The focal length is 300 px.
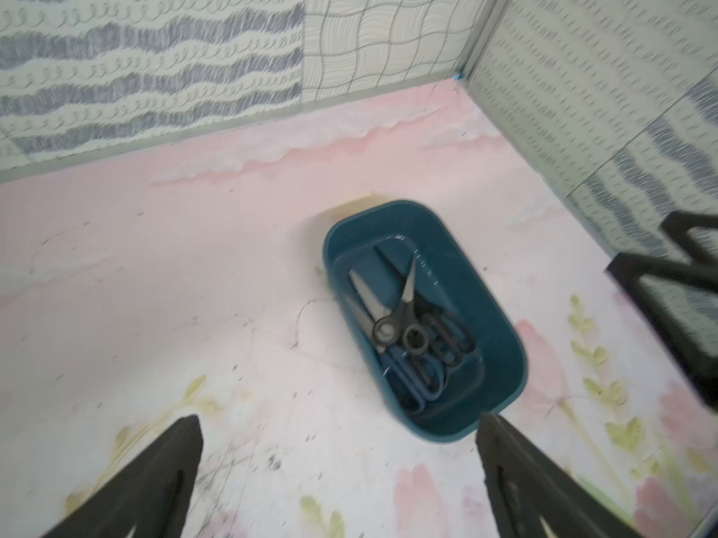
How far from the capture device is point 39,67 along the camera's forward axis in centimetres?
31.3

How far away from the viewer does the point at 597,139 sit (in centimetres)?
55.6

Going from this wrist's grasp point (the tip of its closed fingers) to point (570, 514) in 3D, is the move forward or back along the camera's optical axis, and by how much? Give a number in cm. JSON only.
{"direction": "back", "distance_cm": 3.1}

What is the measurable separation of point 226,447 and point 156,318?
15.8 centimetres

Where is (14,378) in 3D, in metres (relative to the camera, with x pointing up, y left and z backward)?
(-0.104, 0.349, -0.283)

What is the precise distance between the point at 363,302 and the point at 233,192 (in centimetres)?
24.1

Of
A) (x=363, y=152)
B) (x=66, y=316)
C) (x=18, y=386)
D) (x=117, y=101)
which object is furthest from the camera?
(x=363, y=152)

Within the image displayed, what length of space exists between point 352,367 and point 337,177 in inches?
10.79

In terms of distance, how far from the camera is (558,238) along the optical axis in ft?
1.68

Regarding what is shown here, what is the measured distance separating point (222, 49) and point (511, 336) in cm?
50.6

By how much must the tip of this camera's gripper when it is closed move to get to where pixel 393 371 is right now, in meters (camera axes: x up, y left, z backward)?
(-0.064, -0.045, -0.263)

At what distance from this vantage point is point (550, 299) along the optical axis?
455 mm

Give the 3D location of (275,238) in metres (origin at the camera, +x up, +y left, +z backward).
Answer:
(0.039, 0.117, -0.410)

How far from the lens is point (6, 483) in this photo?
0.25m

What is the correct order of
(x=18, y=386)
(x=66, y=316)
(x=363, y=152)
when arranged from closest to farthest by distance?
(x=18, y=386), (x=66, y=316), (x=363, y=152)

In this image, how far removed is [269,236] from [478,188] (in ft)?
1.17

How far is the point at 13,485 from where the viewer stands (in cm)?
25.2

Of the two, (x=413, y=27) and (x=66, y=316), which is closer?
(x=66, y=316)

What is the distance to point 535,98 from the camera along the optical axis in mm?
617

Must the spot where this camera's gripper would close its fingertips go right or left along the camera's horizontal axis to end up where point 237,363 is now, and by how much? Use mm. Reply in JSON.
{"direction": "left", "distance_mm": 131}

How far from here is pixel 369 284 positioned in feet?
1.33

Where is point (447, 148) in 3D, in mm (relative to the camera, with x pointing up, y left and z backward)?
(205, -157, -556)

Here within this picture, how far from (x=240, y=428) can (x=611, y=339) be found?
494mm

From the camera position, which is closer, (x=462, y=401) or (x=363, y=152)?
(x=462, y=401)

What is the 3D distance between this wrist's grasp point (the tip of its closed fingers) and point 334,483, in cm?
26.1

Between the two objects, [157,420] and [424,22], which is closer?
[157,420]

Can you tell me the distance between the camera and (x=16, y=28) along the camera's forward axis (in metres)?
0.28
